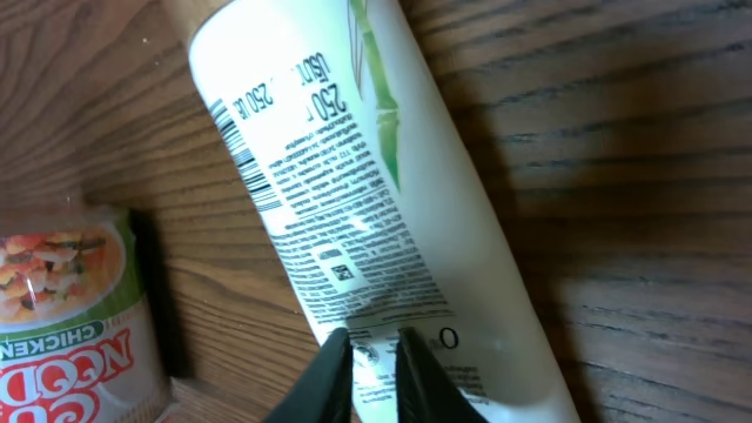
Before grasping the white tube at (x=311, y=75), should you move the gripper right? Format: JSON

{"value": false}

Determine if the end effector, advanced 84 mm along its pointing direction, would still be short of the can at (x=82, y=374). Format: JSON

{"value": false}

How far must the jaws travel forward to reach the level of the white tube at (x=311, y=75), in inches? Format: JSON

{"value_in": 0.8}

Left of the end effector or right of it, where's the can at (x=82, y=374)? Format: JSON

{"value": "left"}

